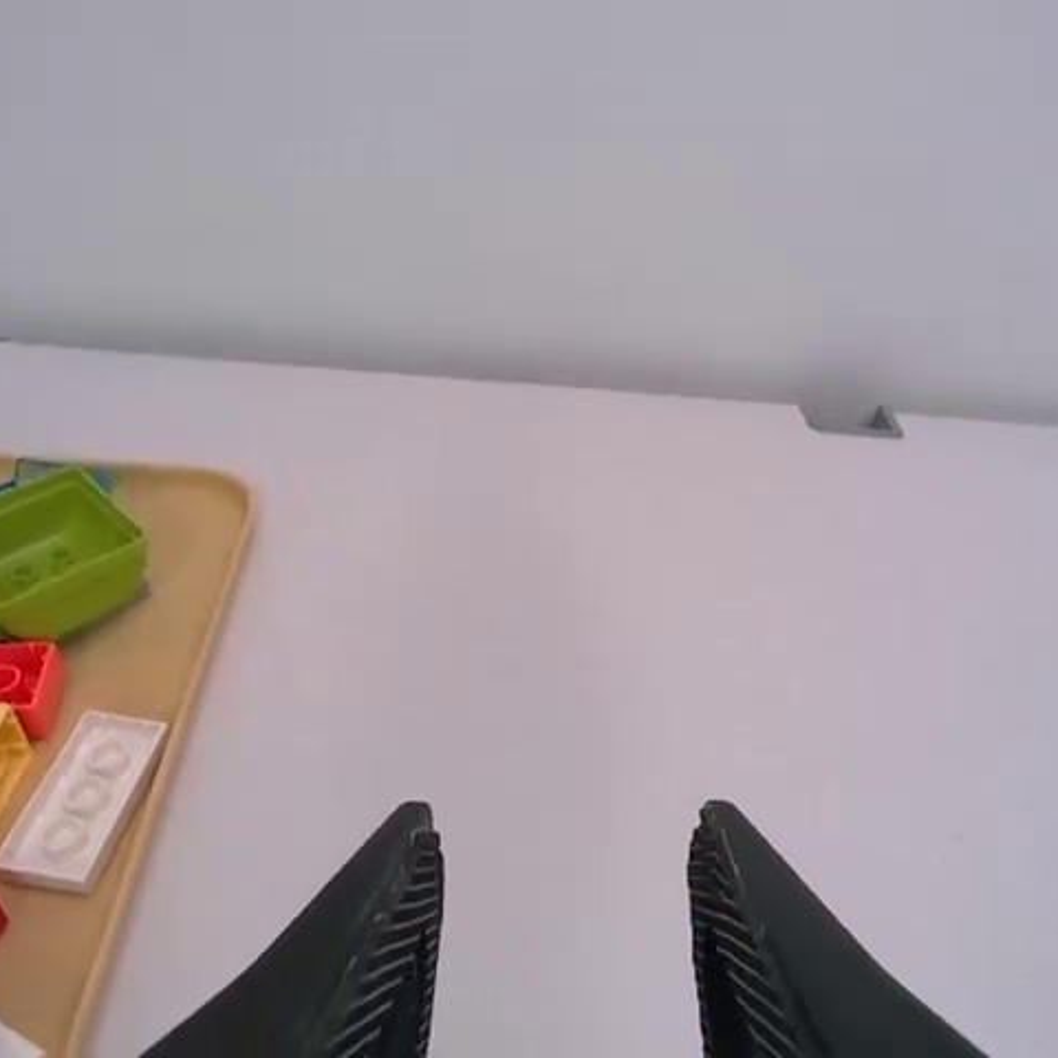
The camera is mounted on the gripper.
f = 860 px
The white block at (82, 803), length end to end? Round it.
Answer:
7 cm
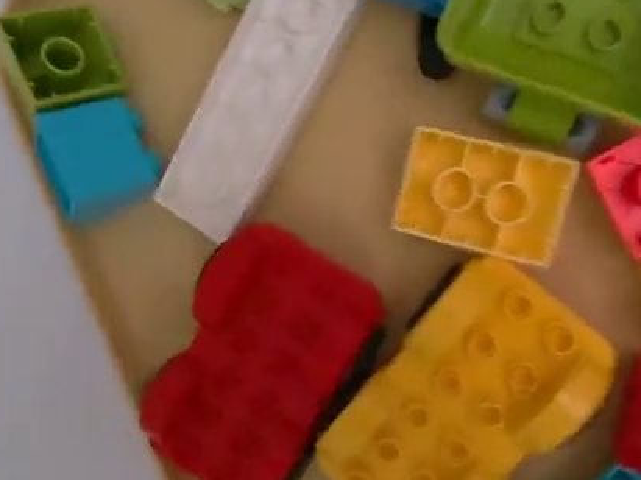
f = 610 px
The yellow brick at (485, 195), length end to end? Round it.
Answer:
5 cm
